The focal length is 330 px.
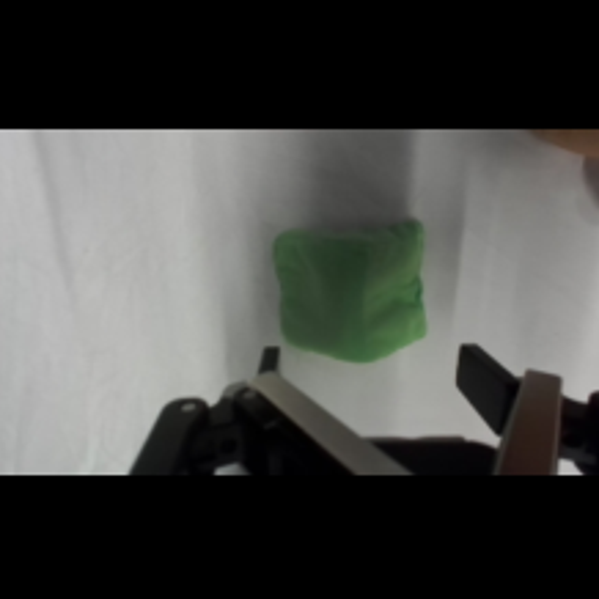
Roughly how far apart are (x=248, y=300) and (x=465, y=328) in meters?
0.151

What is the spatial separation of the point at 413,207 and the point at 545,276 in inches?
3.93

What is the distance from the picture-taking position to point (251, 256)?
222mm

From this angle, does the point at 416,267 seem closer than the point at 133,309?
Yes

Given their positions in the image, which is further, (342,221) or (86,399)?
(86,399)

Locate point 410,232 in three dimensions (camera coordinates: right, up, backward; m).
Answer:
(0.069, 0.042, -0.206)

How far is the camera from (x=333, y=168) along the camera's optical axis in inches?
8.12

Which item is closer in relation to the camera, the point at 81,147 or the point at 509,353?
the point at 81,147

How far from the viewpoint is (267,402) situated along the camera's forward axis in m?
0.100

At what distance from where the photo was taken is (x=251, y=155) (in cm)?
20.6

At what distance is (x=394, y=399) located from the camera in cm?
24.4

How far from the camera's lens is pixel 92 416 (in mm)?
258

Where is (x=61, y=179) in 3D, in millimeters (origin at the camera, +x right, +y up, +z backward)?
(-151, 76, -214)

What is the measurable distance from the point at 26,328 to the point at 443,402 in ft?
1.012

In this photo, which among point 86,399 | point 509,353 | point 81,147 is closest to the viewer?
point 81,147

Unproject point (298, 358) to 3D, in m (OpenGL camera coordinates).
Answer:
(-0.001, -0.043, -0.239)

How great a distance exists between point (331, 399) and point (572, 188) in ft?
0.682

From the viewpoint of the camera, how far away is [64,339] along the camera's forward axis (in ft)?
0.795

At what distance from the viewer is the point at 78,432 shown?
0.262 metres

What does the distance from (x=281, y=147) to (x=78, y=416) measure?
0.820ft

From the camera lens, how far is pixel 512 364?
0.233 m

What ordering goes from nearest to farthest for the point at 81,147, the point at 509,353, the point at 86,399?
the point at 81,147
the point at 509,353
the point at 86,399

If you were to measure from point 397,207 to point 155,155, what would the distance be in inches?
6.06
